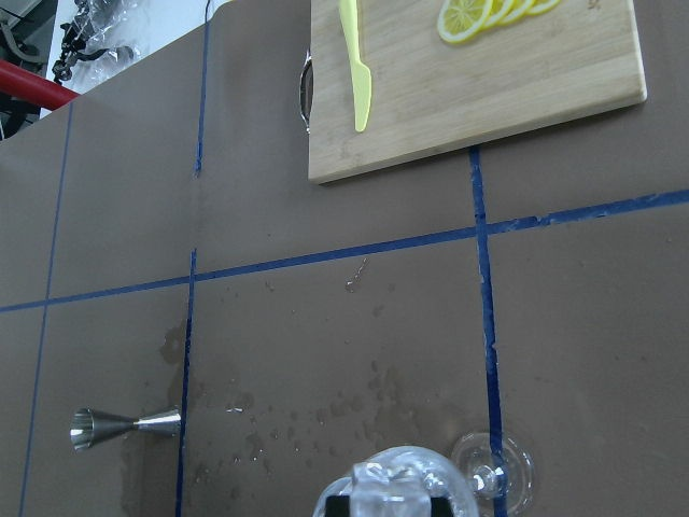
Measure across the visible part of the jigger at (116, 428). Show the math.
Real size ≈ 12.5 cm
Edges: (70, 430), (180, 427)
Apparent size = √((180 - 70)² + (430 - 427)²) = 110 px
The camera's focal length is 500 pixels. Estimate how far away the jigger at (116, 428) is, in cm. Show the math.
Distance from the camera = focal length × real size / apparent size = 500 × 12.5 / 110 = 56.8 cm
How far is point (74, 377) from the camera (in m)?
0.799
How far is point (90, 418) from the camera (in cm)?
55.1
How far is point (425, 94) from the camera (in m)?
0.490
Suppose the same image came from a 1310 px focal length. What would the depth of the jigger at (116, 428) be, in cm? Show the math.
Distance from the camera = focal length × real size / apparent size = 1310 × 12.5 / 110 = 148.9 cm
